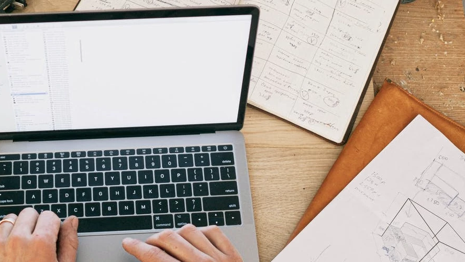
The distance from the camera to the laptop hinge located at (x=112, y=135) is 759 mm.
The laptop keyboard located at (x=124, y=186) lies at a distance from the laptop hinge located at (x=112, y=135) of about 61 mm.
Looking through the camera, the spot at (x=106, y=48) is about 677 mm away.
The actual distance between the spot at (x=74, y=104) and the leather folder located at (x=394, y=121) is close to 380 mm.
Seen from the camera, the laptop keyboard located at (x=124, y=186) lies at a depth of 746 mm.
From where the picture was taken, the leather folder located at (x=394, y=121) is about 784 mm away.
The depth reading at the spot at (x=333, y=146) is 793 mm.
